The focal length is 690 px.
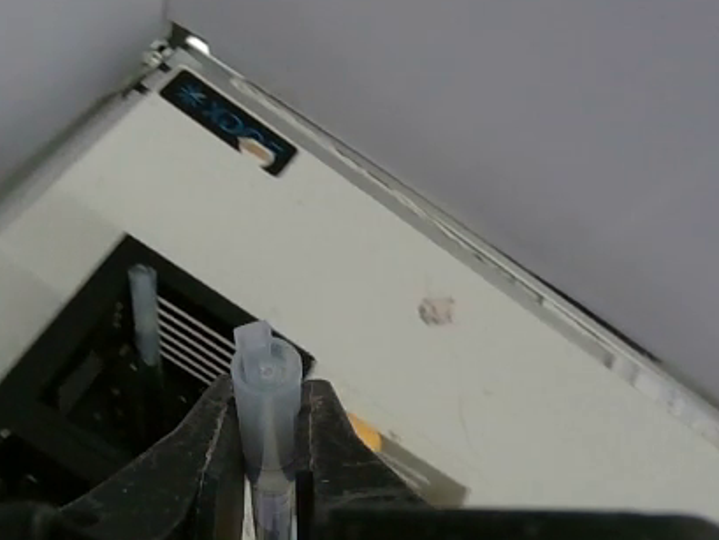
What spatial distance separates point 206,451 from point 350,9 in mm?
435

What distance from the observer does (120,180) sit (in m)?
0.470

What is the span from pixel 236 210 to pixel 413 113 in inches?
5.87

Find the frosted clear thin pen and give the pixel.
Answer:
[268, 433]

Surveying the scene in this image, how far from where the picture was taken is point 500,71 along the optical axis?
46.2 cm

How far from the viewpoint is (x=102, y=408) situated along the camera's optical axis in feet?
1.054

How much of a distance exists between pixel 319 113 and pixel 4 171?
0.798 ft

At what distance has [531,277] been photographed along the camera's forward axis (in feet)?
1.905

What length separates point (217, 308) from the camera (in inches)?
12.41

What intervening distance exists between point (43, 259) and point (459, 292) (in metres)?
0.298

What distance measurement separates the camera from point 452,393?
490 mm

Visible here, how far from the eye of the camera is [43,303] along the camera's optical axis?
1.357 feet

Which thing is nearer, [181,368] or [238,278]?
[181,368]

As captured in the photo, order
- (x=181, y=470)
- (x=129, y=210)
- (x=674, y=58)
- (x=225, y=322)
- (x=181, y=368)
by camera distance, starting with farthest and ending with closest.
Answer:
1. (x=129, y=210)
2. (x=674, y=58)
3. (x=181, y=368)
4. (x=225, y=322)
5. (x=181, y=470)

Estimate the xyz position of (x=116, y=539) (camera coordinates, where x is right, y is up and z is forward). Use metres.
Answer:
(-0.023, -0.026, 0.063)

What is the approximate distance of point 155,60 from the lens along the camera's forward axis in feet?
1.860

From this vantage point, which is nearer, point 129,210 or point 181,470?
point 181,470

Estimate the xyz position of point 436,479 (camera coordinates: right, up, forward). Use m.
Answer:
(0.036, -0.097, 0.318)
